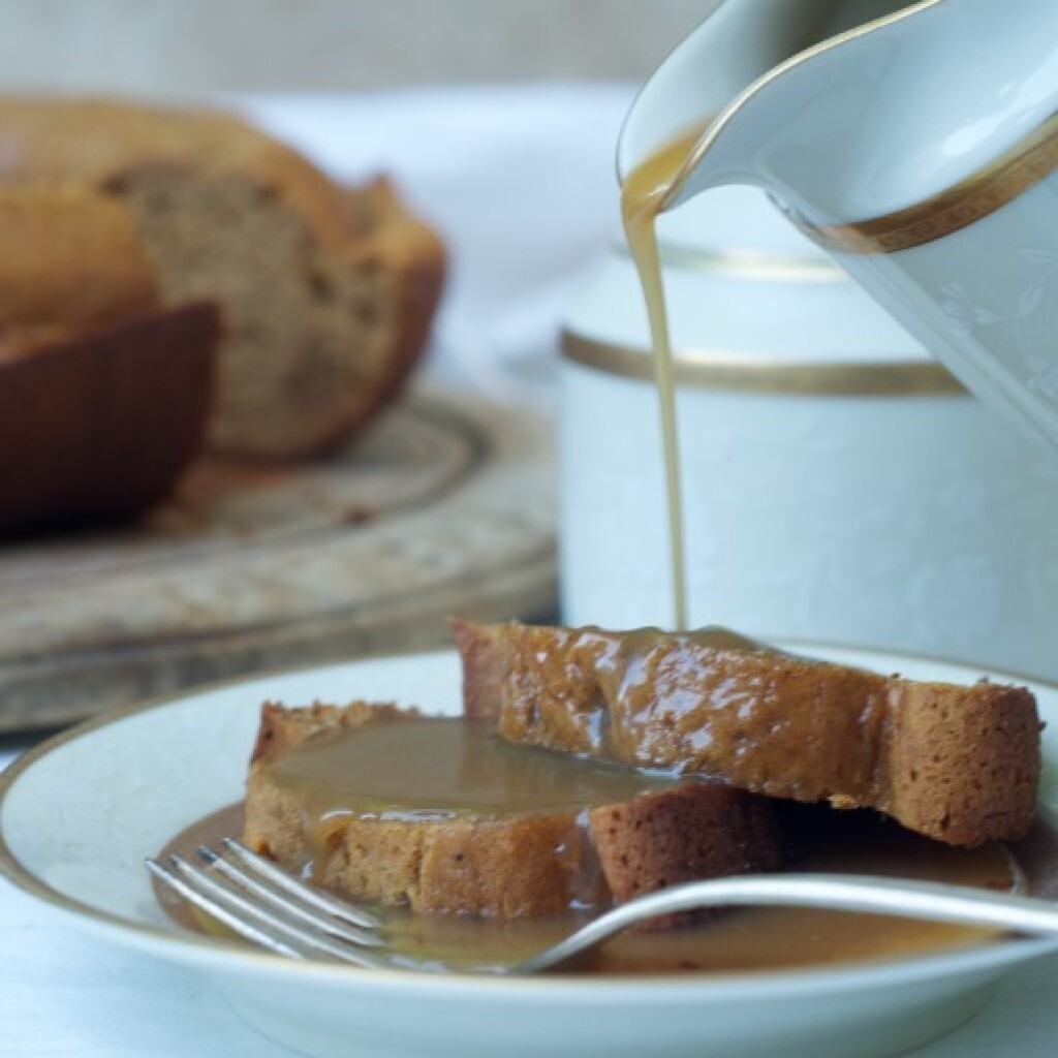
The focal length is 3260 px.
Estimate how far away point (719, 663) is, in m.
0.536
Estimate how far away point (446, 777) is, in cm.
53.9
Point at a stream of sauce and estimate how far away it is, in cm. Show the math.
Location: (647, 265)
Endpoints: (651, 159), (680, 628)
Span in the image = sqrt((680 - 651)^2 + (628 - 159)^2) = 470 px
True span ≈ 8.3 cm
Depth = focal length * true span / span in the image = 3260 * 8.3 / 470 = 57.6 cm
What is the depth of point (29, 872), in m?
0.511
